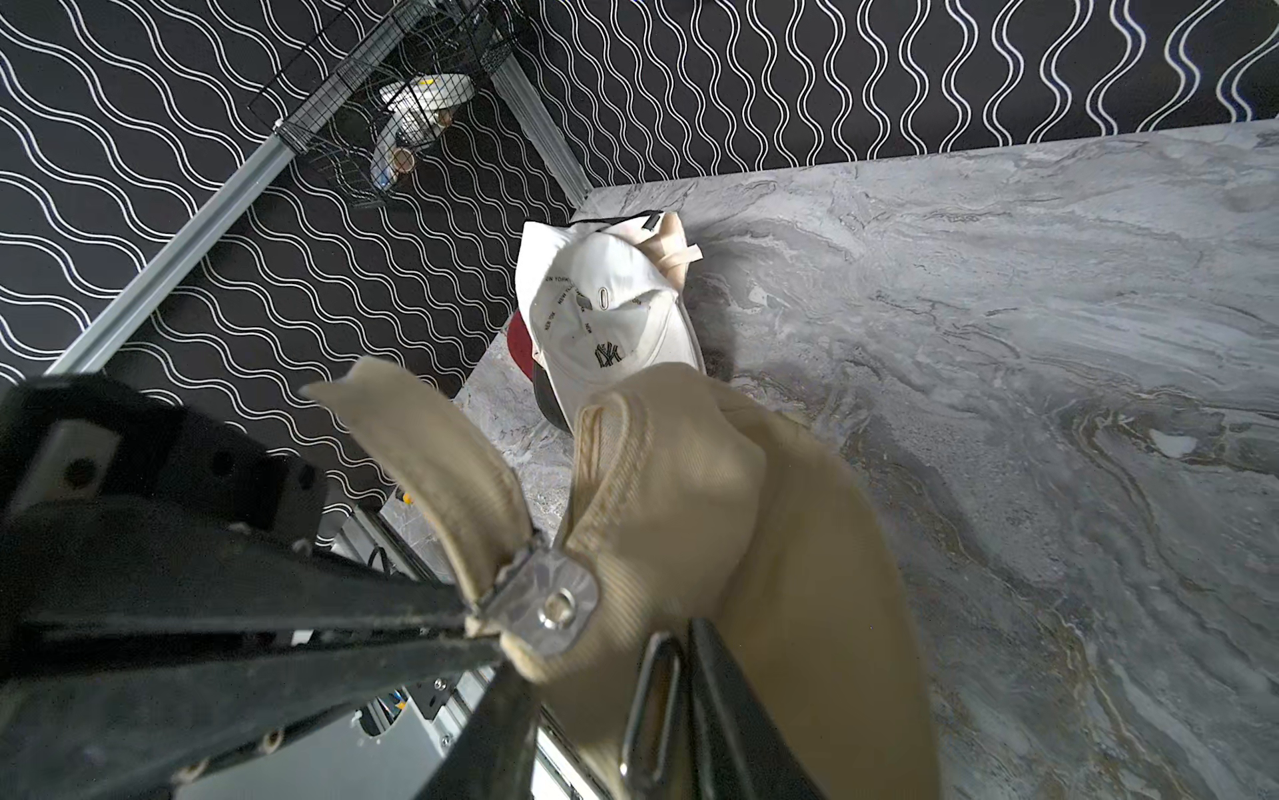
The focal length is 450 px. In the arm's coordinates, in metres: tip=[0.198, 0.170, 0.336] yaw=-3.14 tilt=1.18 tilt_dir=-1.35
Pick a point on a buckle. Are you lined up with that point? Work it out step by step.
Buckle: at (547, 604)
Going straight down, the gripper lands at: (622, 646)
Offset right in the picture: about -0.011 m
Offset up in the picture: about 0.006 m
Picture right, in the arm's axes = (cos(yaw), sin(yaw)) = (cos(-3.14), sin(-3.14)) = (-1.000, -0.002)
Picture up, in the arm's axes = (-sin(yaw), cos(yaw)) = (0.002, -1.000)
Move = offset right * picture right + offset up * picture up = -0.011 * (-1.000, -0.002) + 0.006 * (0.002, -1.000) = (0.011, -0.006) m
New position = tip + move = (0.198, 0.170) + (0.011, -0.006) = (0.209, 0.164) m
Length of the move = sqrt(0.011^2 + (-0.006)^2) = 0.013 m
Lined up (within 0.02 m)? 0.013 < 0.02, so yes
